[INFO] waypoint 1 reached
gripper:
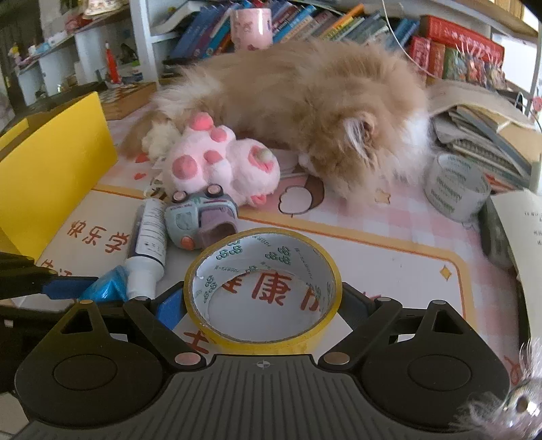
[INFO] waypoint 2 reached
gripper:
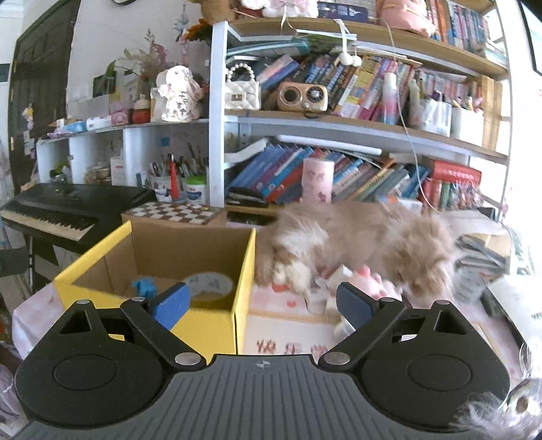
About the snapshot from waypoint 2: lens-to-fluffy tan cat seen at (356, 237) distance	49.5 cm
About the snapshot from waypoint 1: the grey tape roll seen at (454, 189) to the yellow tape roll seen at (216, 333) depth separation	10.9 cm
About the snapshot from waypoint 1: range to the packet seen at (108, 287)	15.8 cm
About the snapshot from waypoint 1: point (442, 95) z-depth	27.9 cm
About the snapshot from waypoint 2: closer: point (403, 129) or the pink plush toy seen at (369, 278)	the pink plush toy seen at (369, 278)
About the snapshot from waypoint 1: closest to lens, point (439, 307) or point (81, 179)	point (439, 307)
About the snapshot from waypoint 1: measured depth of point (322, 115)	22.9 cm
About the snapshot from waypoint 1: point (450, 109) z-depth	26.0 cm
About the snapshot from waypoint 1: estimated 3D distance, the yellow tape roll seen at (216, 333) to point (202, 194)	12.6 cm
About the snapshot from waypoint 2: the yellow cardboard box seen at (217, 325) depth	22.4 cm
